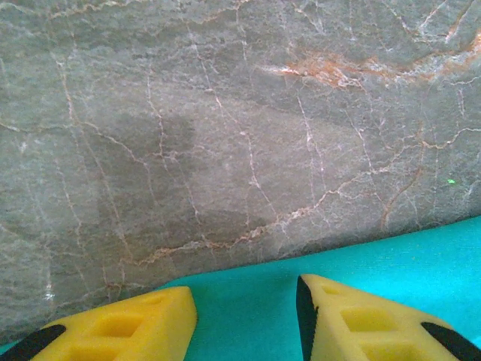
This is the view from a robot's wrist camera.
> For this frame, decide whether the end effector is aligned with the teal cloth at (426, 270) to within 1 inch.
no
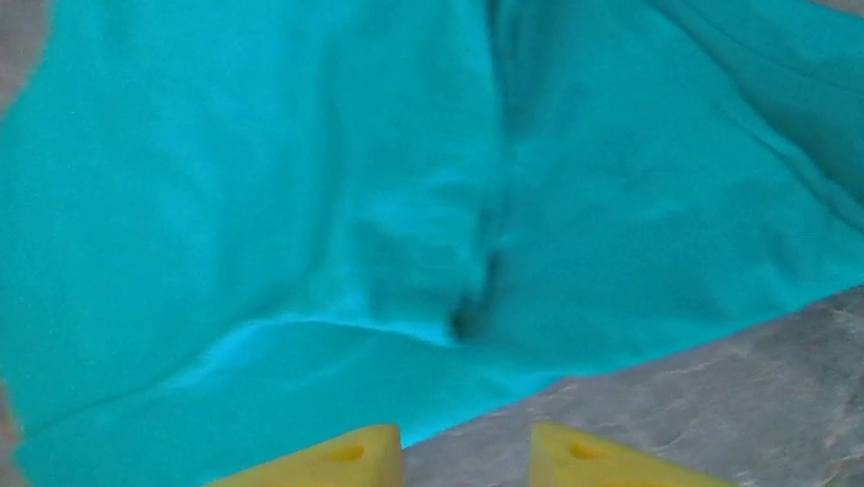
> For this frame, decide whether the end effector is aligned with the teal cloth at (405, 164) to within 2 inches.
yes
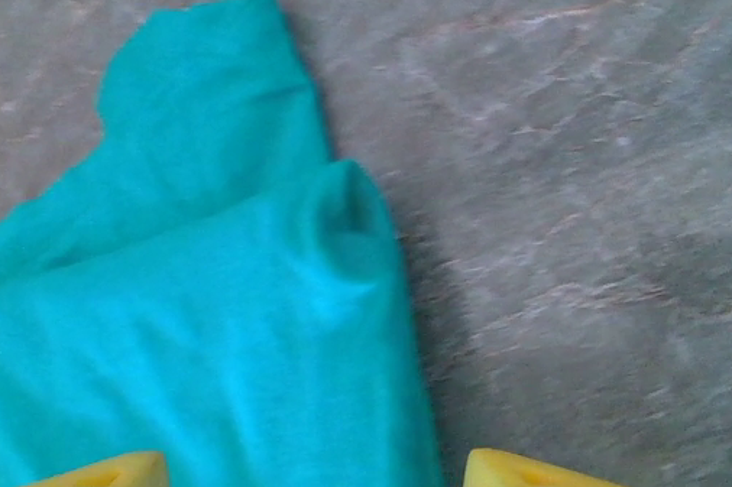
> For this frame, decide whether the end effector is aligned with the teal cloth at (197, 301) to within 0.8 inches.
no
